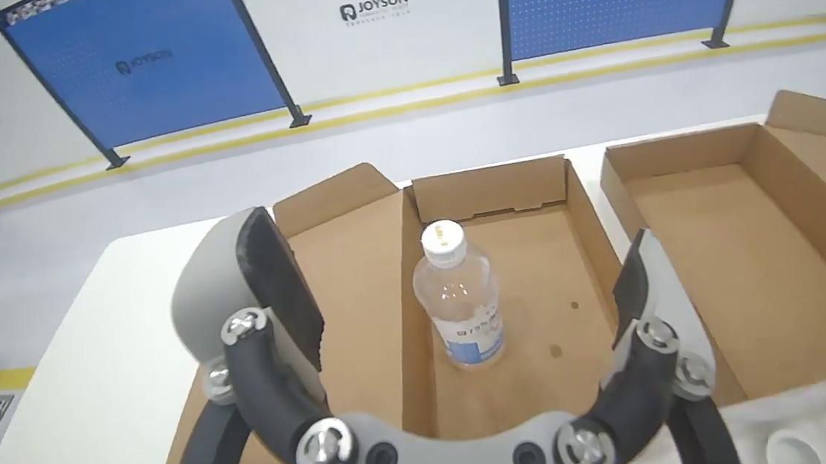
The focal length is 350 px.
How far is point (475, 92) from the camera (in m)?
2.33
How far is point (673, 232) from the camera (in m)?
0.43
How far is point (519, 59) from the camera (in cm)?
235.4
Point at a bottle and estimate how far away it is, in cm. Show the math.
Position in the image: (466, 314)
Edges: (425, 311), (495, 273)
Size in pixels = √((495 − 425)² + (311 − 273)²) = 80 px
Physical size ≈ 6.2 cm
Depth = focal length × physical size / size in pixels = 350 × 6.2 / 80 = 27.1 cm
